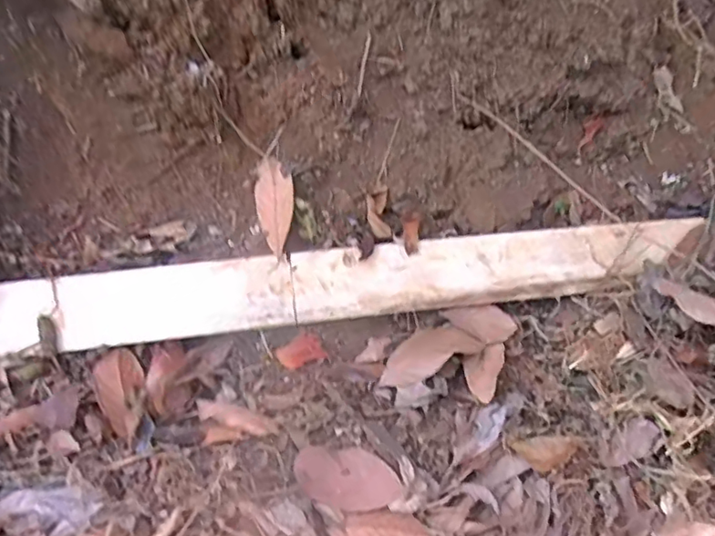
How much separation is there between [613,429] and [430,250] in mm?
331

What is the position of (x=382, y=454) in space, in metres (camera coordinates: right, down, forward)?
(0.033, 0.241, 0.757)

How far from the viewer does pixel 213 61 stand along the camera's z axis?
752mm

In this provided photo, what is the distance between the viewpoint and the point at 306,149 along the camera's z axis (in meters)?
0.795

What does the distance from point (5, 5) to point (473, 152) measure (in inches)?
24.21

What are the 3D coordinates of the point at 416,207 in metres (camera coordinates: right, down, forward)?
(0.081, -0.083, 0.803)

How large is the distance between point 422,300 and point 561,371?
0.225 m

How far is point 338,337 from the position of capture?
820 mm

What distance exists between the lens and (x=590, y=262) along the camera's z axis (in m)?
0.808

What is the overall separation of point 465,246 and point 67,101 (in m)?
0.541

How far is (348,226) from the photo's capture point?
801mm

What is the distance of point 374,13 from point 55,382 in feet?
2.011

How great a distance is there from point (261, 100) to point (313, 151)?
94 millimetres

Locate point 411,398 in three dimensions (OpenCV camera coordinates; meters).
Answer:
(0.072, 0.172, 0.766)

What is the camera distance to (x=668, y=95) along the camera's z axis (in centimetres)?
83.4

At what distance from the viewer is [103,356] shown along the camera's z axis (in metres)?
0.760

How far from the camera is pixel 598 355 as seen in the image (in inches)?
29.72

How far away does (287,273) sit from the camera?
0.772 meters
